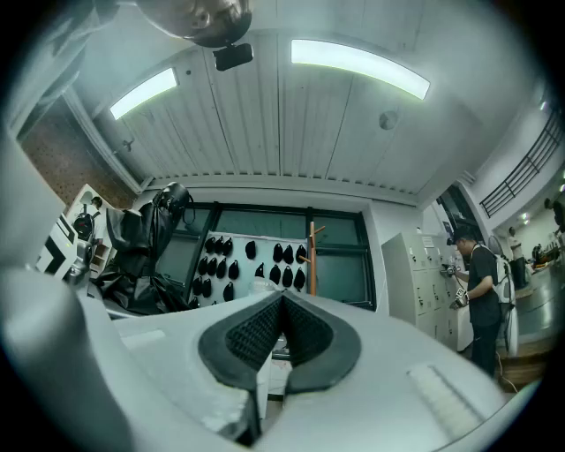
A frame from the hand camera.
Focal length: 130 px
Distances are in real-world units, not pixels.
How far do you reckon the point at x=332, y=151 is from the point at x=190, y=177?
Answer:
It's about 2.40m.
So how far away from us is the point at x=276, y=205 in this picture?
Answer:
2.22m.
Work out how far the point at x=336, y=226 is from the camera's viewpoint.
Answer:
I'd estimate 2.17m.
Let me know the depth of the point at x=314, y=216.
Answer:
I'd estimate 2.25m.
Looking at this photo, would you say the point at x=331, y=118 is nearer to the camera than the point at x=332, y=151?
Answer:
Yes
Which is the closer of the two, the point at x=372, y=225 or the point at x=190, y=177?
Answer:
The point at x=372, y=225 is the nearer one.
